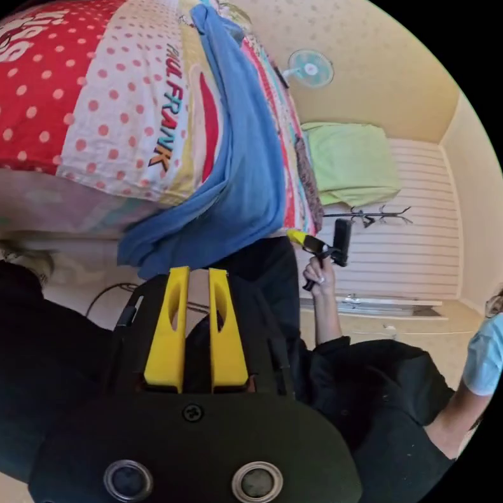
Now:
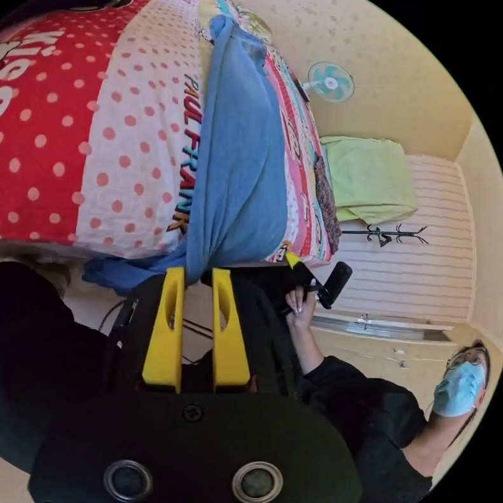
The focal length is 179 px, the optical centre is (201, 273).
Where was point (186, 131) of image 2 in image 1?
[168, 81]
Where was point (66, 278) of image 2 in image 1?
[49, 264]
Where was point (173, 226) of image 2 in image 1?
[154, 160]
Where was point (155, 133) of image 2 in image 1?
[140, 78]
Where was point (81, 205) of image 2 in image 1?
[70, 127]
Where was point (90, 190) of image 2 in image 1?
[80, 114]
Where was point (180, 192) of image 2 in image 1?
[162, 129]
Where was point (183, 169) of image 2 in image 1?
[164, 110]
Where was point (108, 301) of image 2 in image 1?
[93, 287]
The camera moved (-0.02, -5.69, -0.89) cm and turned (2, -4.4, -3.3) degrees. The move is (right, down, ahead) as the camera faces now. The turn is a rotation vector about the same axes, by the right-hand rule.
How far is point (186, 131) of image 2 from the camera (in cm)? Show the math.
Same point in image 1: (168, 81)
Lens distortion: too large to triangulate
Depth by eye ≈ 12.4 cm
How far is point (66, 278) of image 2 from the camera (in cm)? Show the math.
Same point in image 1: (49, 264)
Lens distortion: too large to triangulate
Depth by eye ≈ 48.3 cm
